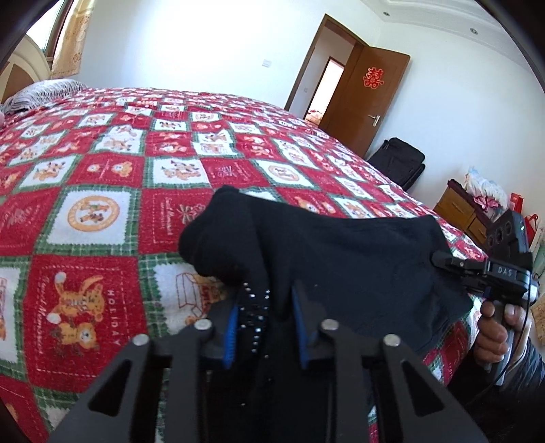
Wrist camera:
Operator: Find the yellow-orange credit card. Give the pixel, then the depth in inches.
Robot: I don't see any yellow-orange credit card in this image.
Operator: Could you estimate how far the surface at (333, 71) is from the camera?
Robot: 133.4 inches.
Operator: Point to the open brown door.
Robot: (371, 98)
Operator: what is distance of the surface at (291, 235) to the camera
Robot: 5.7 inches.
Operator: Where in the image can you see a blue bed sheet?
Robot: I can't spot any blue bed sheet.
